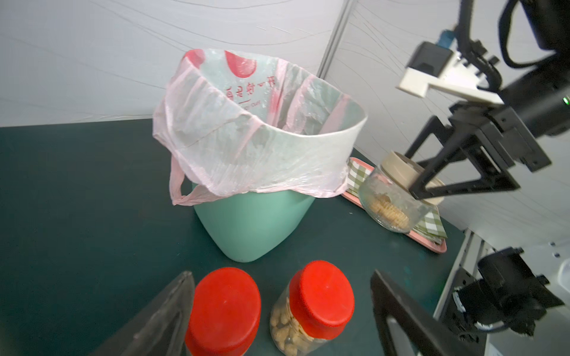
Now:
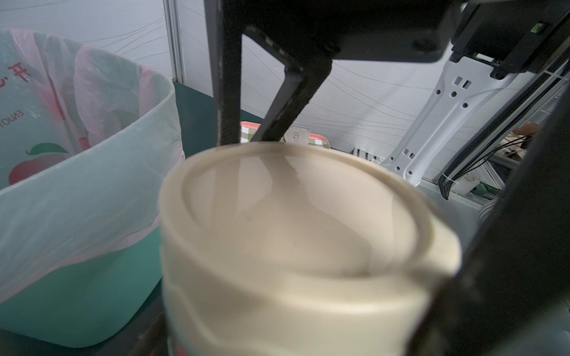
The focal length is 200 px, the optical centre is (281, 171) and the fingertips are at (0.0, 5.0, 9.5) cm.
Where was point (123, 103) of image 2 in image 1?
[316, 114]
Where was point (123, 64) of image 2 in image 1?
[331, 91]
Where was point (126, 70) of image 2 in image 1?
[330, 94]
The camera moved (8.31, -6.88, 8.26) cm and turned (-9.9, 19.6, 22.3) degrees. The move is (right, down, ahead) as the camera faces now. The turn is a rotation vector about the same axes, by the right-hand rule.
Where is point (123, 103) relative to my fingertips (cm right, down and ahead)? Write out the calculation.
Match in image 1: (316, 114)
Lens distortion: small
Corrected for the turn = (316, 114) rotated by (9.9, -19.6, -22.3) degrees = (215, 77)
Shift in x = 215 − 123 = 92 px
Pixels from centre = 215 − 281 = -66 px
Depth = (focal length × move right − pixels from centre × move ahead) ÷ shift = (200 × 8.31 − (-66) × 8.26) ÷ 92 = (1662 − (-545.16)) ÷ 92 = 2207.16 ÷ 92 = 24.0 cm
Right of the camera ≈ -19.1 cm
Down from the camera ≈ -7.6 cm
From the fingertips = (right, down, depth) − fingertips = (-19.1, -7.6, 24.0) − (0.0, 5.0, 9.5) = (-19.1, -12.6, 14.5) cm
Between the fingers? no
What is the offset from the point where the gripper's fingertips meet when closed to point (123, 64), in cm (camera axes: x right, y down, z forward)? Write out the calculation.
Match in image 1: (331, 91)
Lens distortion: small
Corrected for the turn = (331, 91) rotated by (9.9, -19.6, -22.3) degrees = (220, 47)
Shift in x = 220 − 123 = 97 px
Pixels from centre = 220 − 281 = -61 px
Depth = (focal length × move right − pixels from centre × move ahead) ÷ shift = (200 × 8.31 − (-61) × 8.26) ÷ 97 = (1662 − (-503.86)) ÷ 97 = 2165.86 ÷ 97 = 22.3 cm
Right of the camera ≈ -17.7 cm
Down from the camera ≈ -11.2 cm
From the fingertips = (right, down, depth) − fingertips = (-17.7, -11.2, 22.3) − (0.0, 5.0, 9.5) = (-17.7, -16.2, 12.8) cm
Between the fingers? no
